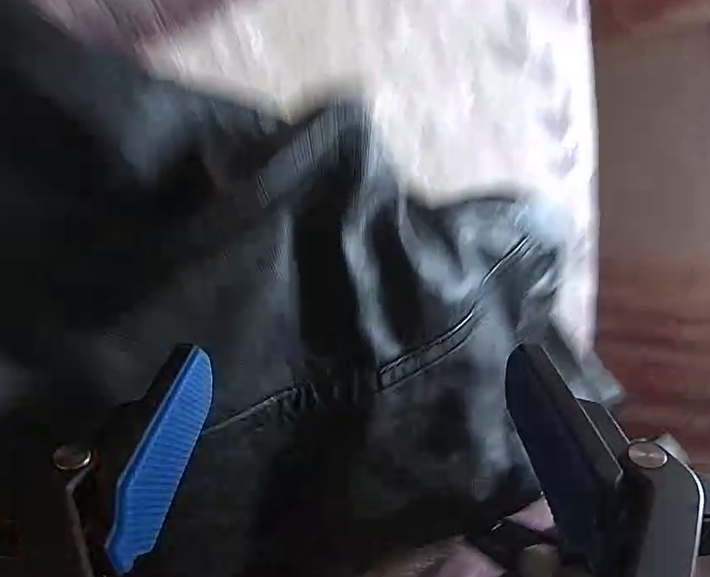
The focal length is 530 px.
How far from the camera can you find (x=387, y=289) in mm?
226

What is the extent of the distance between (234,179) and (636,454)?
0.148 m

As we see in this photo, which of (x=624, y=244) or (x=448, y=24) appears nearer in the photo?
(x=448, y=24)

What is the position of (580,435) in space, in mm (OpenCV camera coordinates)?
(40, 28, 87)

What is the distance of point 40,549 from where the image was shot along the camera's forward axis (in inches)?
2.23

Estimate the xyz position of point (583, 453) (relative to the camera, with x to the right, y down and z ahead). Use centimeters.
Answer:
(3.9, 3.0, 8.3)

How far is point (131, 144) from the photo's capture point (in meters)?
0.146

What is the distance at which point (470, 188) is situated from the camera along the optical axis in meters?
0.275

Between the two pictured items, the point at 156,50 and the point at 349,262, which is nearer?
the point at 156,50

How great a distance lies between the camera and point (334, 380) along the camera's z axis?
0.213 metres

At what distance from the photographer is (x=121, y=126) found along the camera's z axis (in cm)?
14.2

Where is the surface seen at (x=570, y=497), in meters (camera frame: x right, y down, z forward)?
(0.038, 0.039, 0.084)

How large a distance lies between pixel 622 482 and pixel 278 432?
0.148 meters

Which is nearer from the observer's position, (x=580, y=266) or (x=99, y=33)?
(x=99, y=33)

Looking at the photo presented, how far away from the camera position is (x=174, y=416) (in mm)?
98

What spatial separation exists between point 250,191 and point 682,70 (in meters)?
1.190

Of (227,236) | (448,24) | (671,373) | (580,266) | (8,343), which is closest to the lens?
(8,343)

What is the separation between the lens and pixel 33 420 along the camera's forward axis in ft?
0.424

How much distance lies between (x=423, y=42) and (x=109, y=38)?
160 millimetres

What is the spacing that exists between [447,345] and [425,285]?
0.108 feet

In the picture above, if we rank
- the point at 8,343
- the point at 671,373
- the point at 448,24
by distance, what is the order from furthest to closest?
the point at 671,373, the point at 448,24, the point at 8,343

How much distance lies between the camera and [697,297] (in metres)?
0.951

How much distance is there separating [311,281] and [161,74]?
9.6 cm
